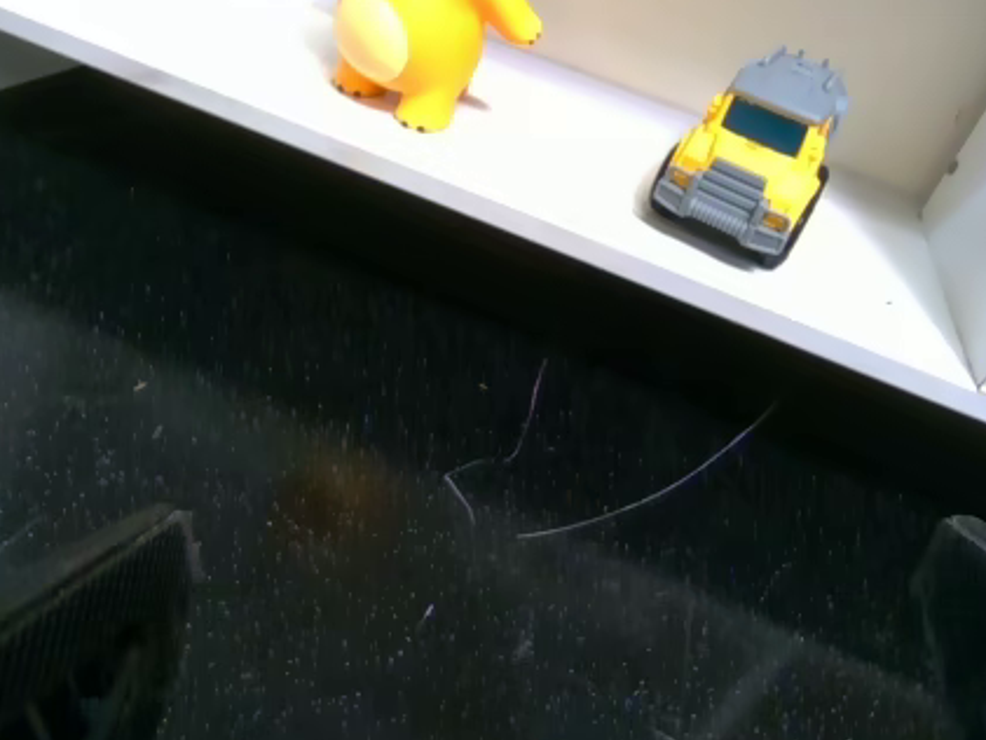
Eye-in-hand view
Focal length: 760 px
the yellow truck span across: 5.3 centimetres.
the yellow truck distance from viewpoint: 29.1 centimetres.
